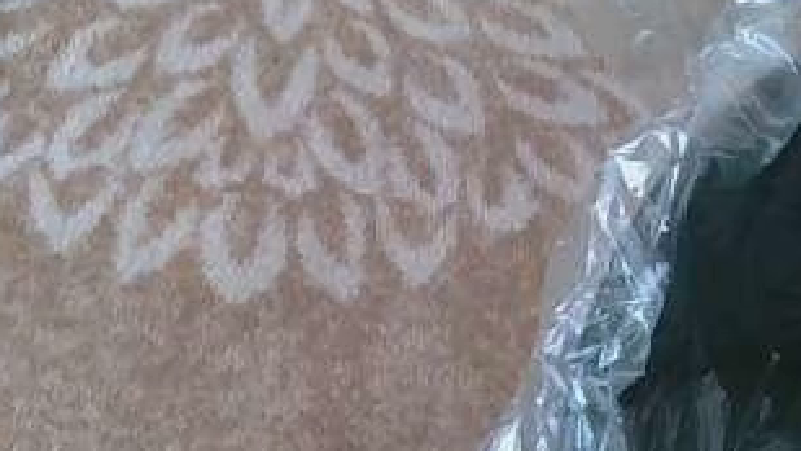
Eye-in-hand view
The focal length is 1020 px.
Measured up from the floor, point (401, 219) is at 0.0 cm.
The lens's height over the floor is 43.8 cm.
